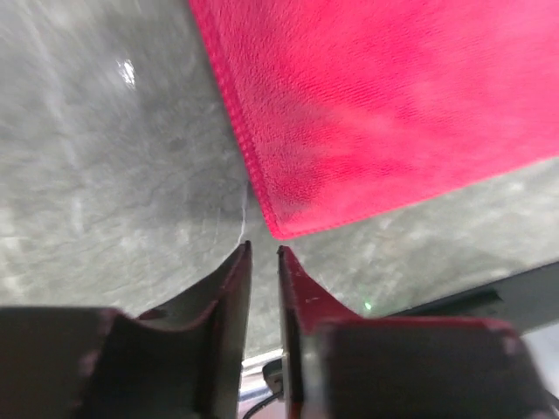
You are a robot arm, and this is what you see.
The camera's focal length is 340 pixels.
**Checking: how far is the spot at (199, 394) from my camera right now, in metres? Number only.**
0.072

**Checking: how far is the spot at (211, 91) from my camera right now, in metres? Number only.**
0.118

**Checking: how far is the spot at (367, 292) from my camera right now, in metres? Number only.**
0.233

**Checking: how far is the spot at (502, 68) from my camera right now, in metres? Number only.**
0.137

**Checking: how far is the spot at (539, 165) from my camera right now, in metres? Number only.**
0.182

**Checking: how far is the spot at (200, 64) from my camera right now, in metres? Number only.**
0.111

